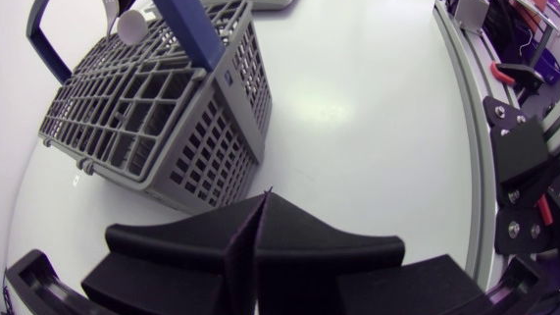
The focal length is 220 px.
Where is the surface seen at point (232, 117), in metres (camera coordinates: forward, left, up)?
(0.141, 0.031, 0.026)

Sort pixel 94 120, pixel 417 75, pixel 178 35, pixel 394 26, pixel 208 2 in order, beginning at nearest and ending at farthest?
pixel 178 35 < pixel 94 120 < pixel 417 75 < pixel 394 26 < pixel 208 2

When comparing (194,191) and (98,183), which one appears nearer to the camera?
(194,191)

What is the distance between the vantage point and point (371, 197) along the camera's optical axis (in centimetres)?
18.0

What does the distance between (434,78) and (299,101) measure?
185 millimetres

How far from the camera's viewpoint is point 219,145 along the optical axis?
0.451 ft

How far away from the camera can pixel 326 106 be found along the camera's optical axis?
0.23 m

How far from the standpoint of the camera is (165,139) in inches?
3.73

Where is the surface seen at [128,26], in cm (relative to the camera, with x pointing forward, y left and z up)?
(12.7, 12.5, 10.5)

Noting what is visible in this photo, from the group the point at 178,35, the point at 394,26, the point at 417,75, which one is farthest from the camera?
the point at 394,26

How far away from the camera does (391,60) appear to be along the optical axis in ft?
0.81

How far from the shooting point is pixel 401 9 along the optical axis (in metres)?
0.30

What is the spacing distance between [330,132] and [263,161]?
71mm

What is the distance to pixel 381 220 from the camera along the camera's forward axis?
0.17 metres

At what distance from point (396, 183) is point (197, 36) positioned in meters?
0.19

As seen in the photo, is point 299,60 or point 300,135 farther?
point 299,60

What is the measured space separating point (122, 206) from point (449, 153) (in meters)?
0.37

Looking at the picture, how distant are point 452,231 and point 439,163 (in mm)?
69

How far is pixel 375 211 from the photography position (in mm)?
175

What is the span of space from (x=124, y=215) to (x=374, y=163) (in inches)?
10.87

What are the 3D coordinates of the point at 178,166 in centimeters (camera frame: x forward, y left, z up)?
(10.6, 5.2, -0.5)

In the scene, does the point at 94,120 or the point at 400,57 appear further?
the point at 400,57

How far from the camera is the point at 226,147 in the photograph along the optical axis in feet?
0.49
